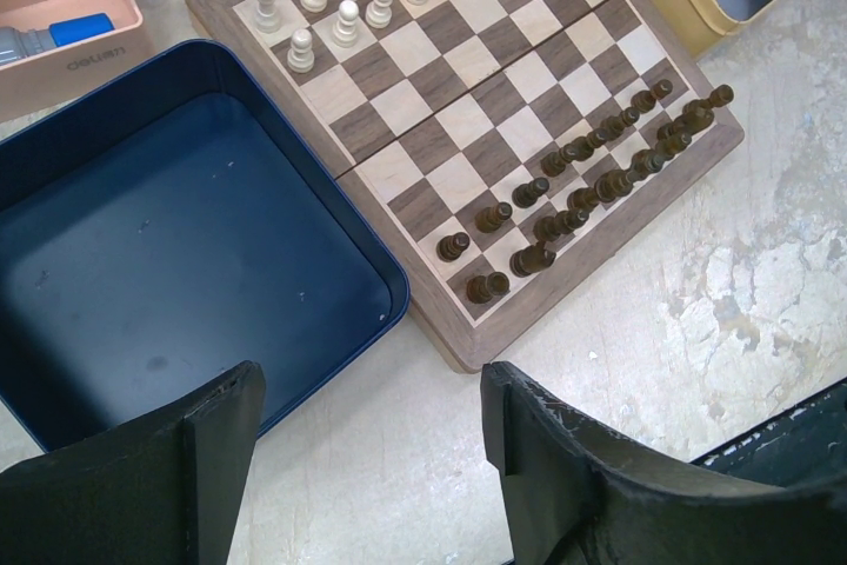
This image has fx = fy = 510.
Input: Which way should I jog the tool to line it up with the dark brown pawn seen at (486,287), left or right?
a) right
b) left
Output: a)
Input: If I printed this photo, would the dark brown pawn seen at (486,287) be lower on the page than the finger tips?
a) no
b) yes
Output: a)
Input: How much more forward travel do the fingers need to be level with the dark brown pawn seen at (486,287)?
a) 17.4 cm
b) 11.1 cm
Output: b)
